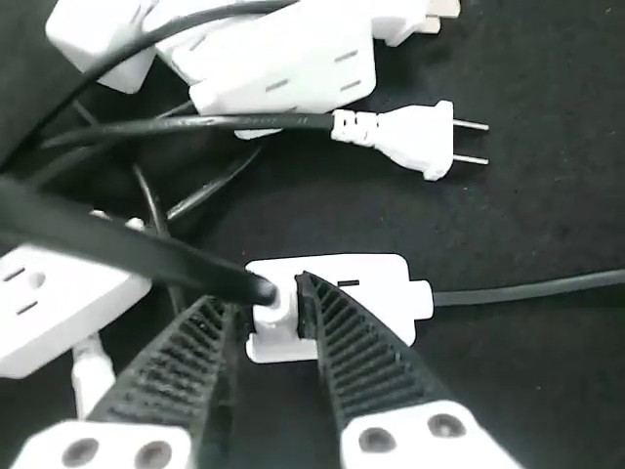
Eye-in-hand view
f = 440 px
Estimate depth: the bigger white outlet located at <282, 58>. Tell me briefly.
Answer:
The camera is separated from the bigger white outlet located at <282, 58> by 125 mm.
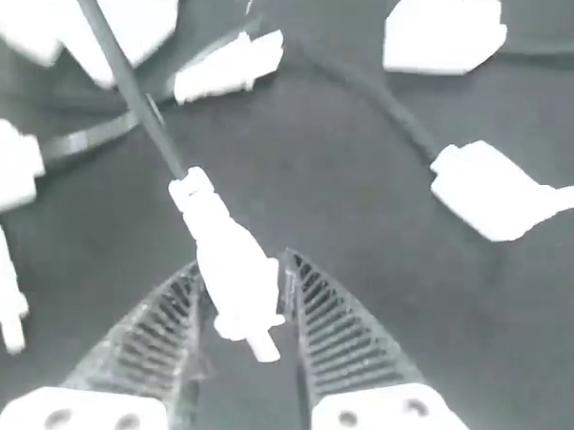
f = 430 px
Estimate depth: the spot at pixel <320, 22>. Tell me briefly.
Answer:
The camera is separated from the spot at pixel <320, 22> by 227 mm.
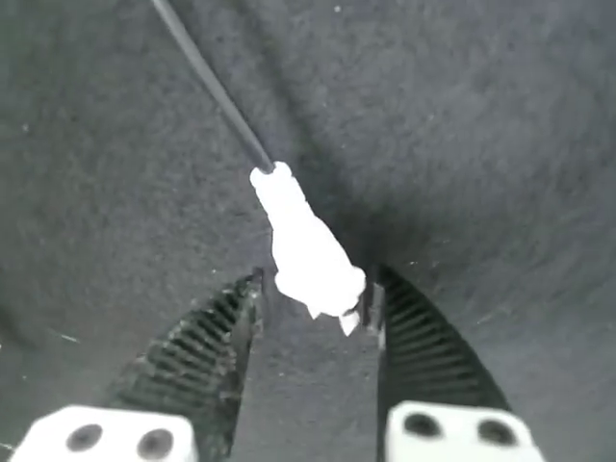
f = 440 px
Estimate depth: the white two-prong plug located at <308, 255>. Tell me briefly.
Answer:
The camera is separated from the white two-prong plug located at <308, 255> by 112 mm.
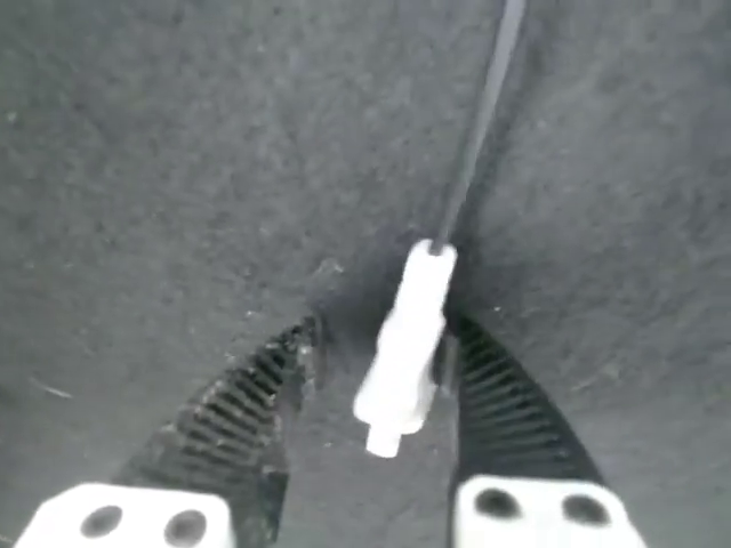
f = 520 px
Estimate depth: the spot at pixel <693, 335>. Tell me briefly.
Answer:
The camera is separated from the spot at pixel <693, 335> by 116 mm.
